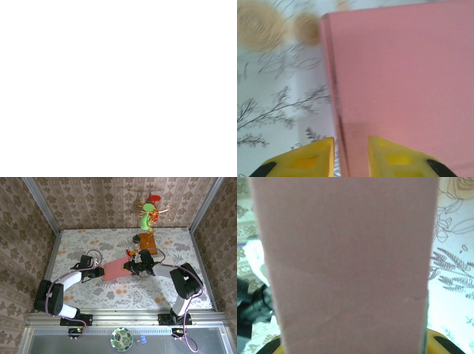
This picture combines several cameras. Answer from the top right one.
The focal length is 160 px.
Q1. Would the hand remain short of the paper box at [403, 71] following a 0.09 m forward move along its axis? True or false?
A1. False

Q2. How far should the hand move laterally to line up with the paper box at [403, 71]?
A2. Right: 44 mm

